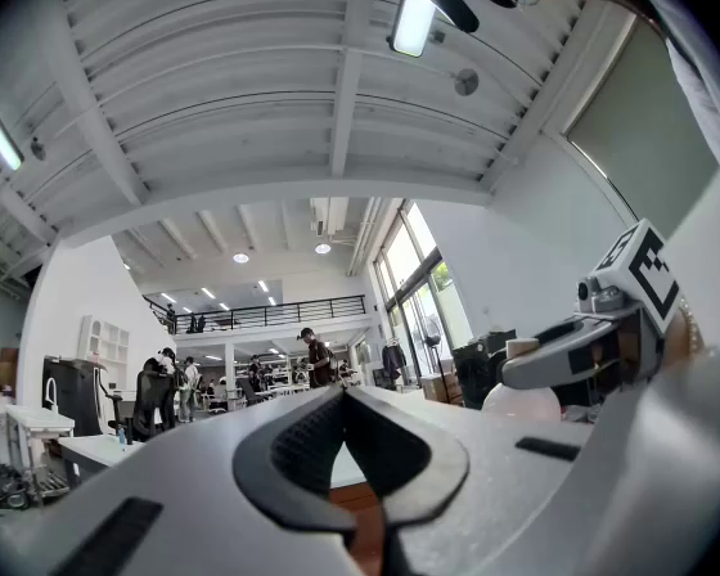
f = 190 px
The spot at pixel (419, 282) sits 4.62 metres from the camera.
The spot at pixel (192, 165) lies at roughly 1.16 metres from the camera.
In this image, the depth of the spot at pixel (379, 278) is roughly 7.08 metres.
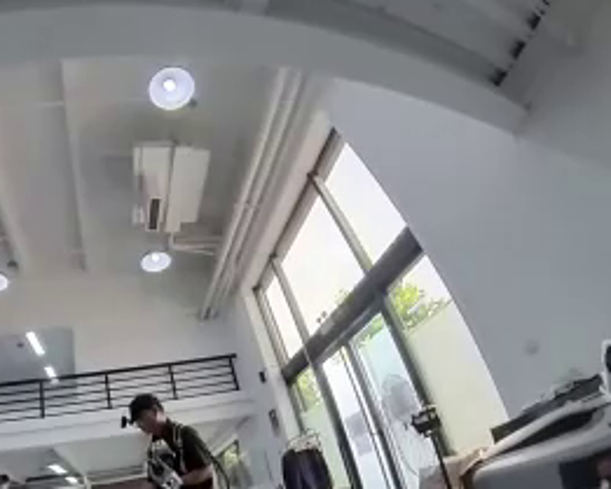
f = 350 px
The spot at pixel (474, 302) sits 2.85 metres from the camera.
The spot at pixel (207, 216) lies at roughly 6.73 metres from the camera.
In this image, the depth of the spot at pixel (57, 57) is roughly 1.08 metres.
